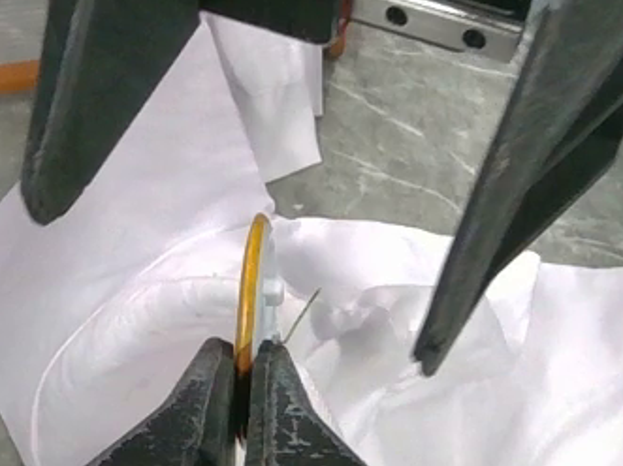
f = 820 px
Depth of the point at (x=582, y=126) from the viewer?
15.7 cm.

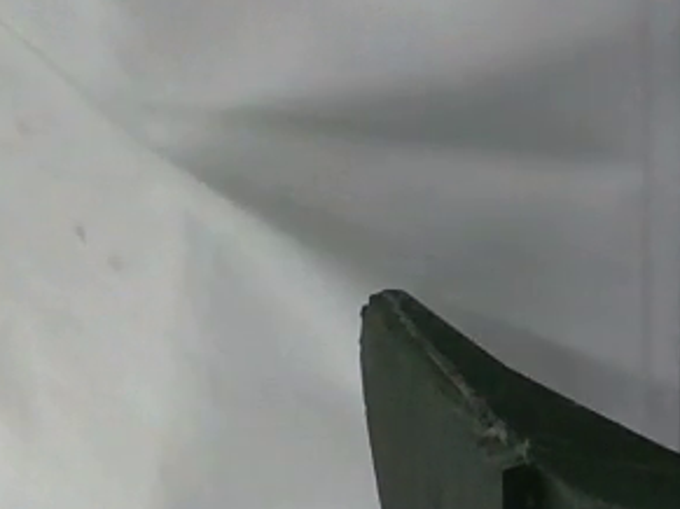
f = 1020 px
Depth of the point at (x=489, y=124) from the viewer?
15.6 cm.

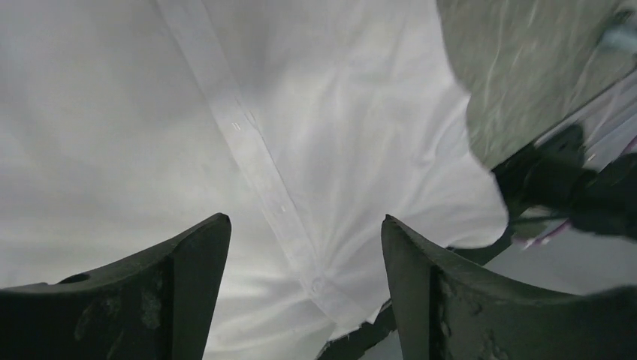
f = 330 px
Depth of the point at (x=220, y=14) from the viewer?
23.5 cm.

